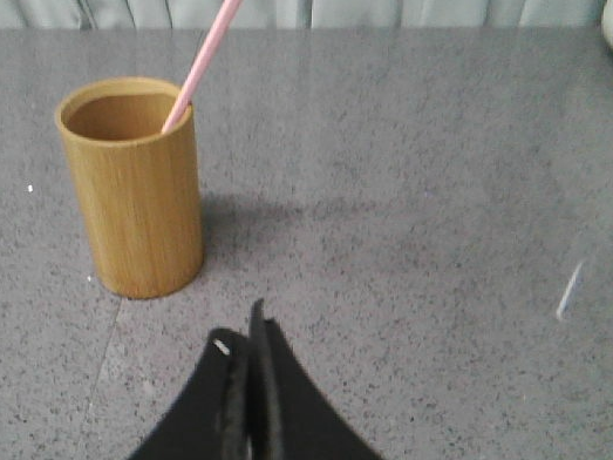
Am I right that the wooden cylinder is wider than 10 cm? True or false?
False
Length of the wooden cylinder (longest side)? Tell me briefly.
close to 14.7 cm
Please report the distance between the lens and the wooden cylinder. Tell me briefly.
Depth: 32.9 cm.
